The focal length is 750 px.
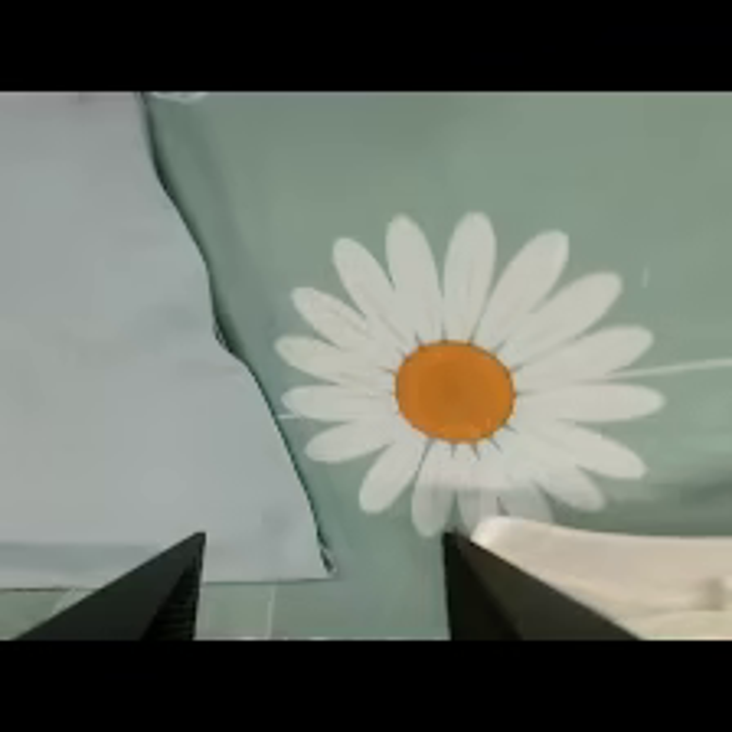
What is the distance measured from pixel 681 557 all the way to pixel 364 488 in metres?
0.109

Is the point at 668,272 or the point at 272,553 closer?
the point at 668,272

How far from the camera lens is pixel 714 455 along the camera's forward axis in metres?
0.231

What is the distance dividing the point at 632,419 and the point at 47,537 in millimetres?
264

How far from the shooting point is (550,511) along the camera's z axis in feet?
0.852

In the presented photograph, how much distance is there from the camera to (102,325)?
0.281 meters

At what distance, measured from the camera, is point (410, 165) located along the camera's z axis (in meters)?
0.220

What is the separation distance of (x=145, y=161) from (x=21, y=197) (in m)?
0.053

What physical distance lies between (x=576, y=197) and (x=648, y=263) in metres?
0.027

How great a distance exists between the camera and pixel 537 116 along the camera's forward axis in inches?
8.03

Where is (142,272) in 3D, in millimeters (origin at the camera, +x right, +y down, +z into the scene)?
(-62, -47, 264)

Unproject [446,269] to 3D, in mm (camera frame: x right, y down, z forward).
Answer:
(40, -42, 231)

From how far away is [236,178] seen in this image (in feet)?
0.779

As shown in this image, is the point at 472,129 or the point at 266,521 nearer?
the point at 472,129

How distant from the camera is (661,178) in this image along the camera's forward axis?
7.76 inches

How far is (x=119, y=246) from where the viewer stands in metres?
0.262

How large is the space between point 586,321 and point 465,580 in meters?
0.093

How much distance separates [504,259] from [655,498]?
94 millimetres

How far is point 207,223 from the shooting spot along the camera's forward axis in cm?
24.8

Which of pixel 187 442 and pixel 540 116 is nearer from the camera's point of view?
pixel 540 116

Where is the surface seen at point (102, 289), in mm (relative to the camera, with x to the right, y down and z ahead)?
(-78, -43, 272)
